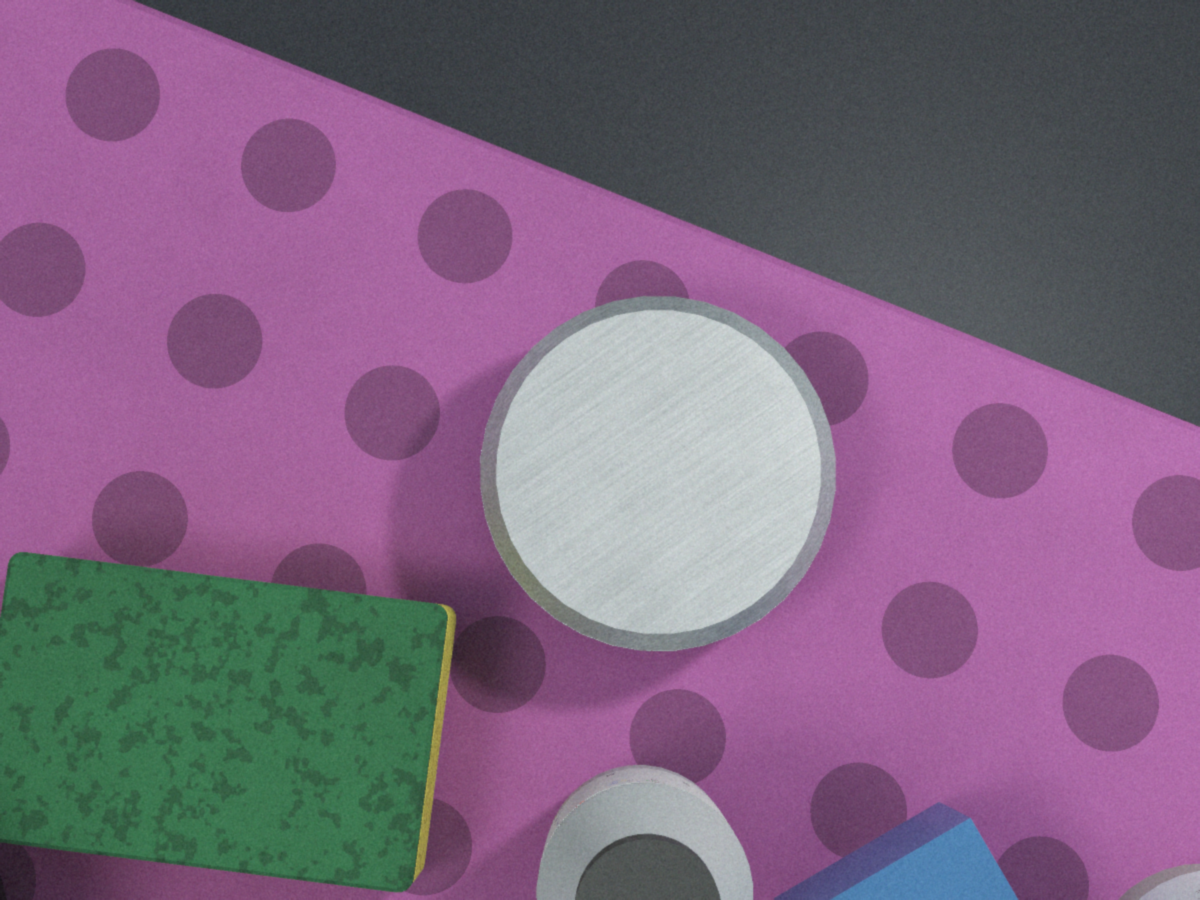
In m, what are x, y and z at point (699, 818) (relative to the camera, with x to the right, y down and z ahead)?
(0.021, 0.079, 0.491)

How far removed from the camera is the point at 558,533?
1.781 feet

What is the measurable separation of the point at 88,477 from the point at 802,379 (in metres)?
0.18

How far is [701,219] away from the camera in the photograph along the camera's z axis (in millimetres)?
1384

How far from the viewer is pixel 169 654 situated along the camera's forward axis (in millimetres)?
537

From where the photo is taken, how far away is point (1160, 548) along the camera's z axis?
57.8 centimetres

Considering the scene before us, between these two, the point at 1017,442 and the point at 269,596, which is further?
the point at 1017,442

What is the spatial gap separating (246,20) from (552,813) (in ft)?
3.00

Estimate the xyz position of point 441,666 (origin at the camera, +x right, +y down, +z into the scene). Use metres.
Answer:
(-0.037, 0.051, 0.540)

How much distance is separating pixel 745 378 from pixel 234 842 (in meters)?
0.16

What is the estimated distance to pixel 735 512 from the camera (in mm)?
543

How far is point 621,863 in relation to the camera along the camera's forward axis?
18.24 inches

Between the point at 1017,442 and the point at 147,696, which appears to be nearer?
the point at 147,696

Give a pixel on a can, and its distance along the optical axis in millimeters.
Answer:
(658,473), 544 millimeters

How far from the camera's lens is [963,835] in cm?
52.4

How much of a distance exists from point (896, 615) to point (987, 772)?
0.04 meters

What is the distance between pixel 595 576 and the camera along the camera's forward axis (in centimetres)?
54.2
